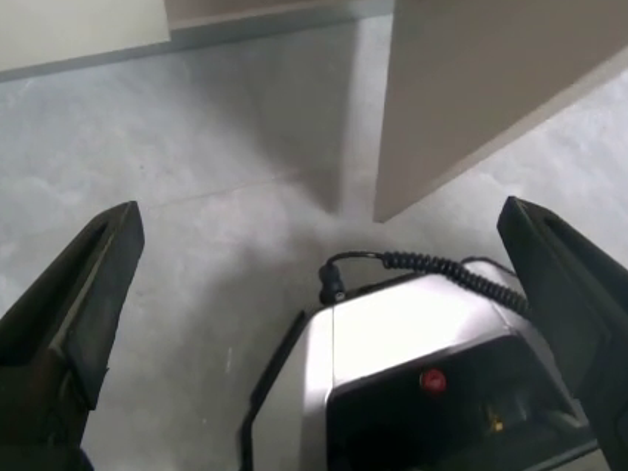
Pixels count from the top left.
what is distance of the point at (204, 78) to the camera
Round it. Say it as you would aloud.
eighty-three centimetres
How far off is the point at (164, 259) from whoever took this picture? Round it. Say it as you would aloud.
seventy-six centimetres
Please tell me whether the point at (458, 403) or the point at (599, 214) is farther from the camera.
the point at (599, 214)
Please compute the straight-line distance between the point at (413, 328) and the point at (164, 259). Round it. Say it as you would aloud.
forty-one centimetres
